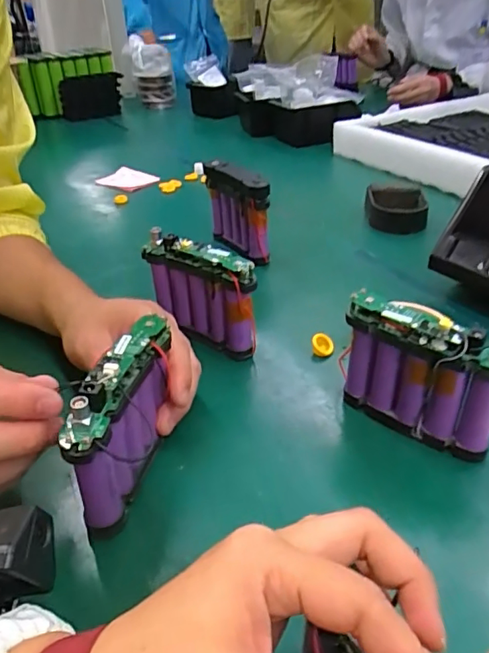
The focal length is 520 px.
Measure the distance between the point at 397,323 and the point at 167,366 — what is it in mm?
158

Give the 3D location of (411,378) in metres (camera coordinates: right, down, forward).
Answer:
(0.114, 0.035, 0.358)

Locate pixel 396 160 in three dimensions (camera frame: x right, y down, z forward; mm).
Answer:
(265, -288, 906)

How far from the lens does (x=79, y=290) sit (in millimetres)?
441

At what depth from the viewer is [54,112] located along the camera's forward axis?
1291mm

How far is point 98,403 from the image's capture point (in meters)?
0.286

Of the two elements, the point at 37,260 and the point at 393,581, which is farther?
the point at 37,260

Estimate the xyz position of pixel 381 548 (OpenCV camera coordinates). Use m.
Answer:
(0.050, 0.081, 0.191)

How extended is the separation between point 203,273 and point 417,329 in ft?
0.603

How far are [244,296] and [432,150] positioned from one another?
58.3 cm

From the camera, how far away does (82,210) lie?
2.780 ft

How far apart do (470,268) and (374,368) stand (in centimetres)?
19.6

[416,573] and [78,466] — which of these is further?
[78,466]

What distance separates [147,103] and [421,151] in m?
0.831

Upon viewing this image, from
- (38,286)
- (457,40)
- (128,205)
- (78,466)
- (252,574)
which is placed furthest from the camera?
(457,40)

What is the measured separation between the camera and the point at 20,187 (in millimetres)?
552

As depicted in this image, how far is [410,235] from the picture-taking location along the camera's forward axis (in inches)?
26.42

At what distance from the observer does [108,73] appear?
1.320 metres

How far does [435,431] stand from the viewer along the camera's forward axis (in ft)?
1.193

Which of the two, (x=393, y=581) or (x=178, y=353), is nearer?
(x=393, y=581)

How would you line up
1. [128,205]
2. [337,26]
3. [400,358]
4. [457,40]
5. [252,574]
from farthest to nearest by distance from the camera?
[337,26]
[457,40]
[128,205]
[400,358]
[252,574]

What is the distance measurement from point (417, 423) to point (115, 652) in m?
0.266

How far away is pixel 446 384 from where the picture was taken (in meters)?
0.342
